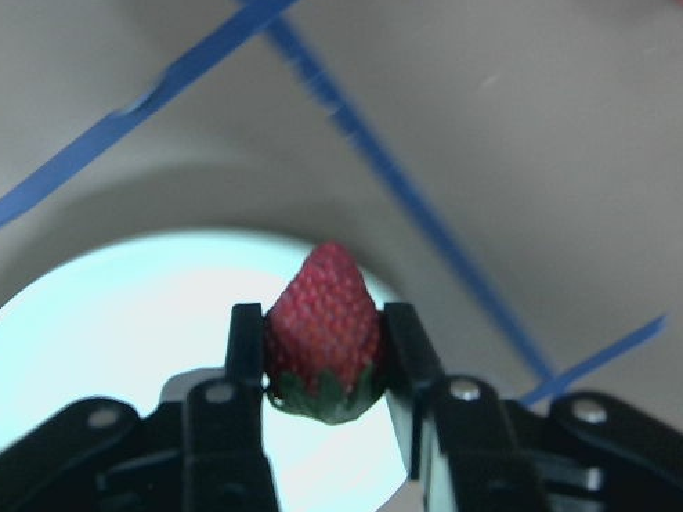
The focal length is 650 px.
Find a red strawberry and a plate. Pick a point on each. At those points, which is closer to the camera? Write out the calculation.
Red strawberry: pixel (325, 321), depth ≈ 14.0 cm
Plate: pixel (134, 313), depth ≈ 25.6 cm
Compare the depths: 14.0 < 25.6
Closer to the camera: red strawberry
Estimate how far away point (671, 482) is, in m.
0.087
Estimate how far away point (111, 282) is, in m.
0.242
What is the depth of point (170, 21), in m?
0.214
